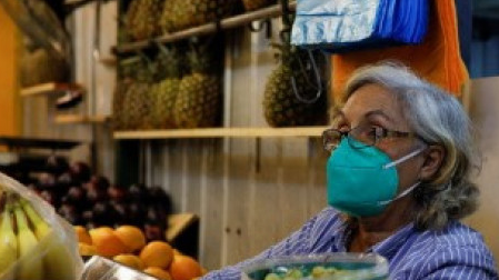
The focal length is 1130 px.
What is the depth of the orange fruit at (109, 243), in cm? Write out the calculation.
Edge pixels: (91, 246), (125, 247)
Real span ≈ 15.3 cm
Apparent span = √((125 − 91)² + (247 − 246)²) = 34 px
Depth = focal length × real span ÷ apparent span = 1130 × 15.3 ÷ 34 = 508.5 cm
